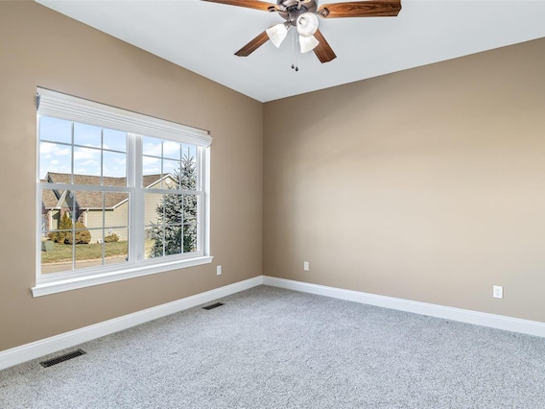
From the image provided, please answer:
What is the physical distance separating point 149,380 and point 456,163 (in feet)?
11.4

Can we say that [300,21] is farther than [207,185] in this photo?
No

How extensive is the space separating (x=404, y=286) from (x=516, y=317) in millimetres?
1033

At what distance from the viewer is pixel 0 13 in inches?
91.1

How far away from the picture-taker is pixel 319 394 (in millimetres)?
2081

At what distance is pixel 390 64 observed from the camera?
360cm

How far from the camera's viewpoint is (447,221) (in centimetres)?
350

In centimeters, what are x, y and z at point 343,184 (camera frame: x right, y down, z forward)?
(91, -26, 421)

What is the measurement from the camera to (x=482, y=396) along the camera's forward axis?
2086 millimetres

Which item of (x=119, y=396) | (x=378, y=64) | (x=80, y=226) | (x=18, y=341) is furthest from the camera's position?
(x=378, y=64)

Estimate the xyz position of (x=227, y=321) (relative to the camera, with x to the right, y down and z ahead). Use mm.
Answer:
(-463, 1205, 3331)

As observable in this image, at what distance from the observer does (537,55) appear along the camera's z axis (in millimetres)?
3054

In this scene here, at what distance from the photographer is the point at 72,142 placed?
2.85 m

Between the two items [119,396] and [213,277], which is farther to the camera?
[213,277]

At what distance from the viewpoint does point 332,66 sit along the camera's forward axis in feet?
12.0

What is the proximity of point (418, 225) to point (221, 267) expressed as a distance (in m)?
2.45

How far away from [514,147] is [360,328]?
91.0 inches

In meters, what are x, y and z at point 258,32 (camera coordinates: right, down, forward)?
(-0.13, -1.58, 2.95)

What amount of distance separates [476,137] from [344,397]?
2825mm

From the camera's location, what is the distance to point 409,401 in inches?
79.0

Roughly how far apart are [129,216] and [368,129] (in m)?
2.95

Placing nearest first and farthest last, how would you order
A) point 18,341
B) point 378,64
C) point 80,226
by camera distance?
point 18,341
point 80,226
point 378,64
